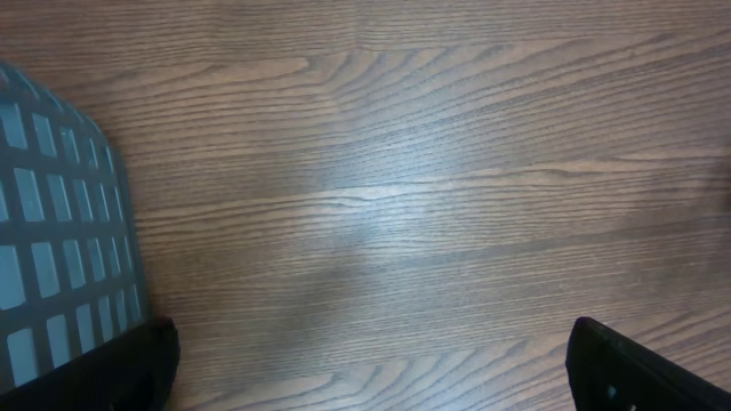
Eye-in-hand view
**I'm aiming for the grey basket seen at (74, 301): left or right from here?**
Left.

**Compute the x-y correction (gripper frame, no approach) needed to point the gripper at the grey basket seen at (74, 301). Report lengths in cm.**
15.5 cm left and 6.0 cm down.

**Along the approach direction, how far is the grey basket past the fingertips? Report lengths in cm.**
Roughly 8.3 cm.

